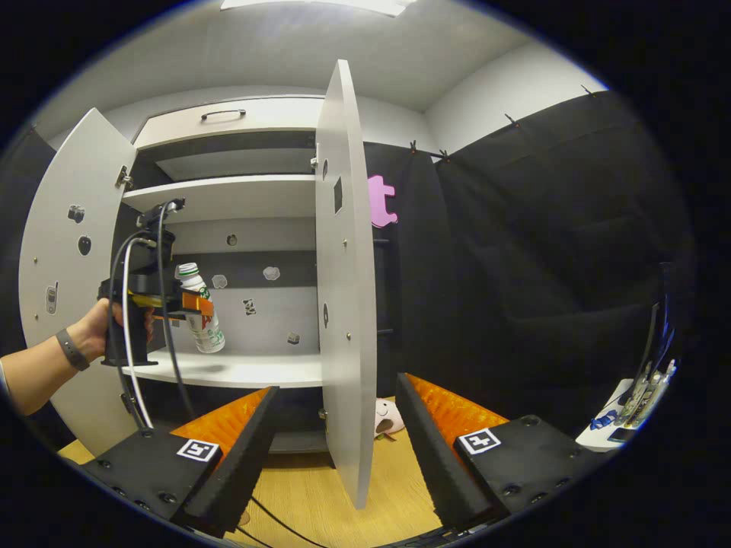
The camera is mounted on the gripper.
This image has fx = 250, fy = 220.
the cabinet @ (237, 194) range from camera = 45.4 centimeters.
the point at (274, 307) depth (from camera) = 69.8 centimeters.
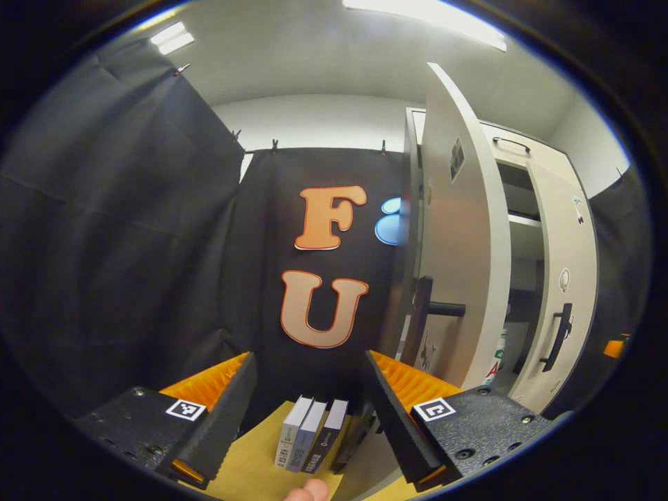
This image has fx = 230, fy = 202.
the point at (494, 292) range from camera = 10.3 centimeters.
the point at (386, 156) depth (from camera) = 96.3 centimeters.
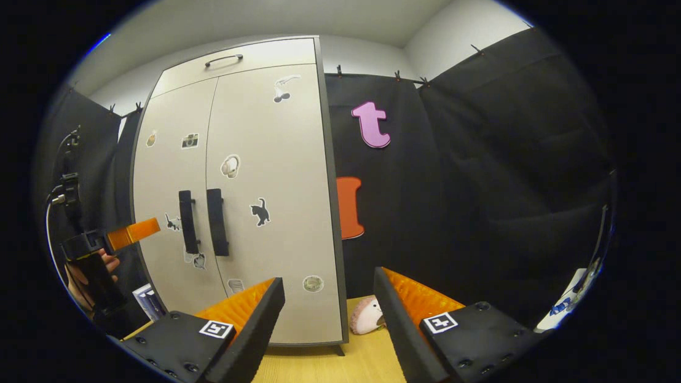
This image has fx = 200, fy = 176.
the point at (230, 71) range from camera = 35.1 centimeters.
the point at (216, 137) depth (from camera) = 32.3 centimeters.
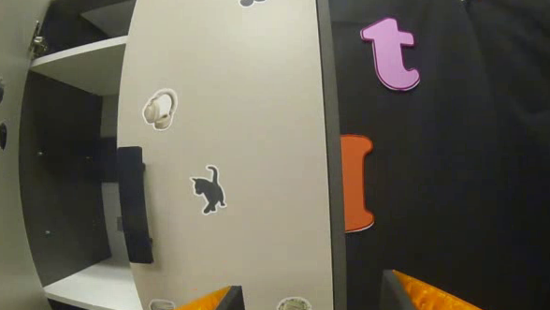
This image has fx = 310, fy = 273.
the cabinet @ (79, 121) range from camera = 55.3 centimeters.
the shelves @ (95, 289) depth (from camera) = 41.7 centimeters.
